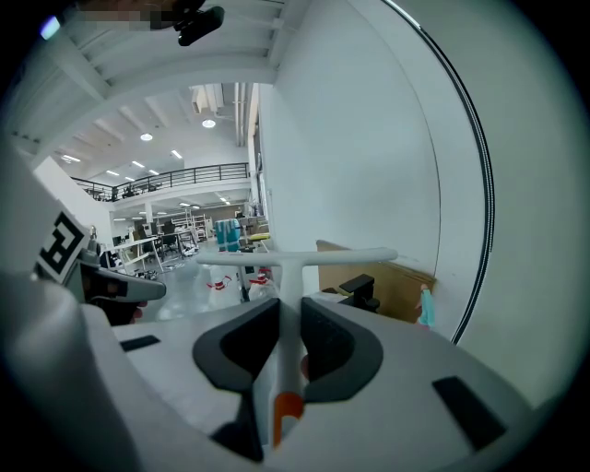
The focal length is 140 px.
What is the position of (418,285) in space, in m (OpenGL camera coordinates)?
(0.306, -0.129, -0.262)

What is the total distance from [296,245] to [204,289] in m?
1.555

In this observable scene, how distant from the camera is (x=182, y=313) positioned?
1160mm

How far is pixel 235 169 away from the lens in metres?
5.961

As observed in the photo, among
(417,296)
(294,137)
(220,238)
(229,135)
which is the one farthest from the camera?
(229,135)

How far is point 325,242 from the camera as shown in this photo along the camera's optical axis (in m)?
0.711

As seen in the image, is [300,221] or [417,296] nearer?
[417,296]

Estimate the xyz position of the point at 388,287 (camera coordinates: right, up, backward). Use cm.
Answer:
(28.2, -16.2, -35.2)

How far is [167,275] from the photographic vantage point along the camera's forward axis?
7.216ft

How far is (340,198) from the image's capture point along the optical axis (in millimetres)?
579

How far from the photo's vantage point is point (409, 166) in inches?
10.94

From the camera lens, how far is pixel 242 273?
4.609ft

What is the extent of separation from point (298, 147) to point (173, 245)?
5.334 meters

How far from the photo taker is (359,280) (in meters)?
0.352

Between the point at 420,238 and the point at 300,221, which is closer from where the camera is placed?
the point at 420,238

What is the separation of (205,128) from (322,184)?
690.0 cm

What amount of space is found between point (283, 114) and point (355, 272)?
1.450 m

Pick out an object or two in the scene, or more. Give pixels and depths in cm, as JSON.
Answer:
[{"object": "squeegee", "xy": [296, 258], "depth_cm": 13.4}]
